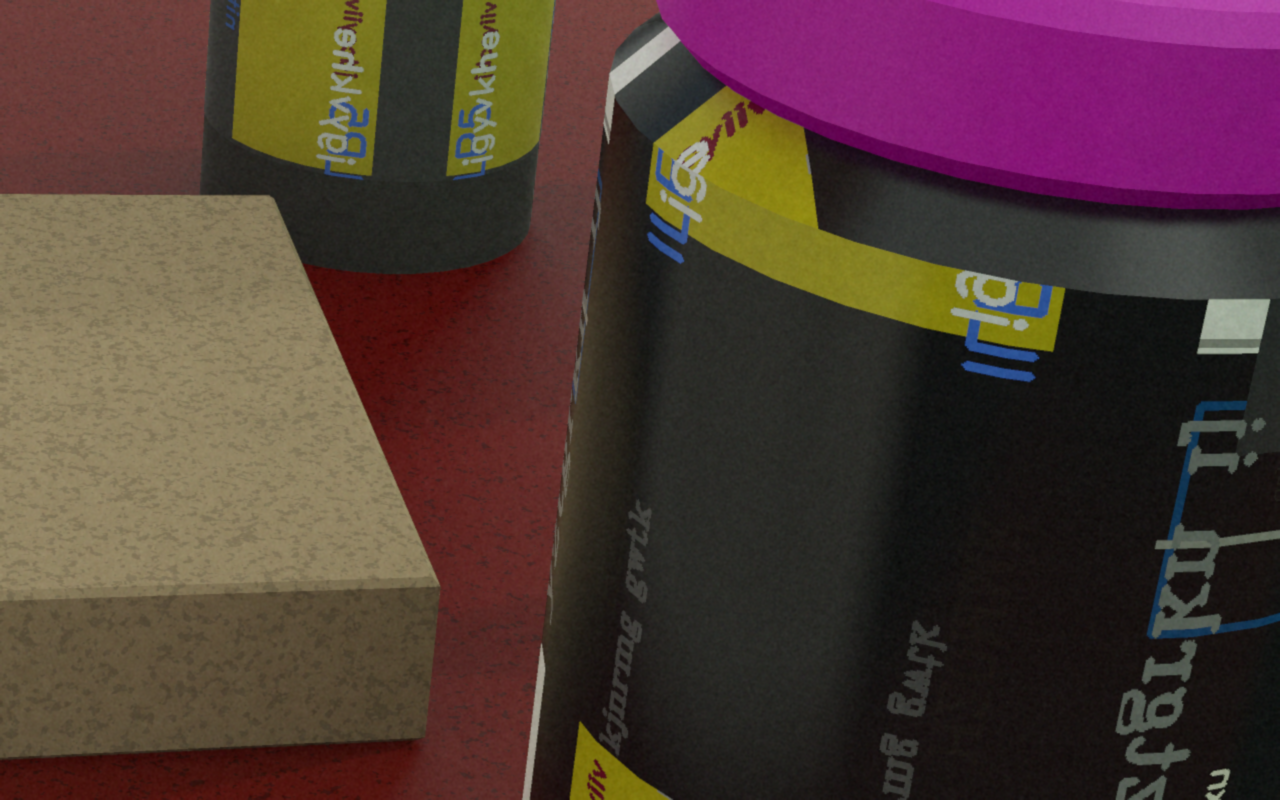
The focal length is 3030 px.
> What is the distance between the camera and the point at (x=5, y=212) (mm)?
408 mm
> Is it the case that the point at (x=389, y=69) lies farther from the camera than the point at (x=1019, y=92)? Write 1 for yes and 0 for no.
1
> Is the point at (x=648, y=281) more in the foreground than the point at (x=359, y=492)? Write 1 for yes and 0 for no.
1
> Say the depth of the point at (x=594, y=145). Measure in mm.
517 mm
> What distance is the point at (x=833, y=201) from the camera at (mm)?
221 mm
